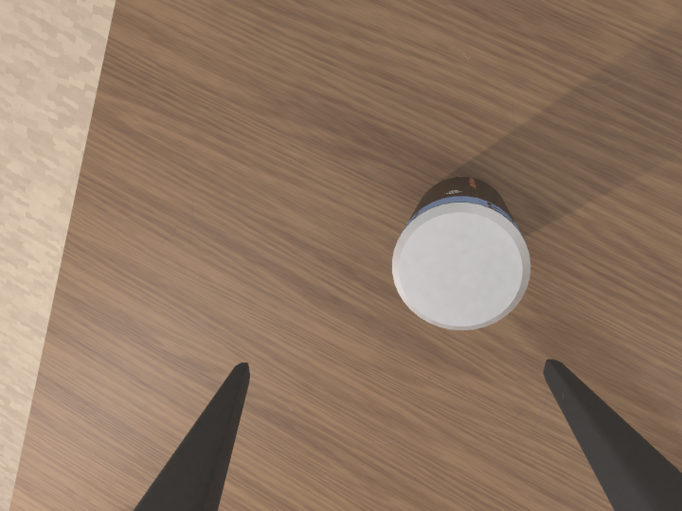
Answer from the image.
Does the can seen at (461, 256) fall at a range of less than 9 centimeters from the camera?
No.

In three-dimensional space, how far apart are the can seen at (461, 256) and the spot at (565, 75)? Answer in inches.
6.4 inches.

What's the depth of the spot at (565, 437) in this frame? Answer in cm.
35.4 centimeters.

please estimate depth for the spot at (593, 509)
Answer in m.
0.365 meters.

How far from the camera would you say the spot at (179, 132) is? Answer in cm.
36.8 centimeters.

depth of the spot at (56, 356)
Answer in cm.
47.6 centimeters.

